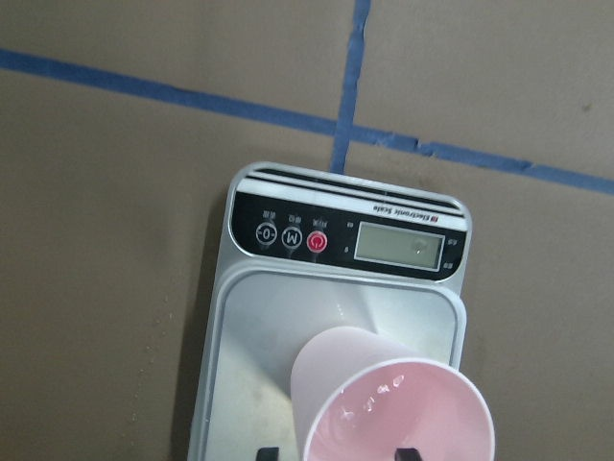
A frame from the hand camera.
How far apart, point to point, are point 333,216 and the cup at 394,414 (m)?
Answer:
Approximately 0.110 m
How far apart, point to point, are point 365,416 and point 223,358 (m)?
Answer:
Approximately 0.080 m
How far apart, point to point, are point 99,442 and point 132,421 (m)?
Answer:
Approximately 0.022 m
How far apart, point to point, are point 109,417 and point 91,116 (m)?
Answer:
Approximately 0.172 m
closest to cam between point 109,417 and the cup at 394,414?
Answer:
The cup at 394,414
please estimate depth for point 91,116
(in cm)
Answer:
Approximately 24.6 cm
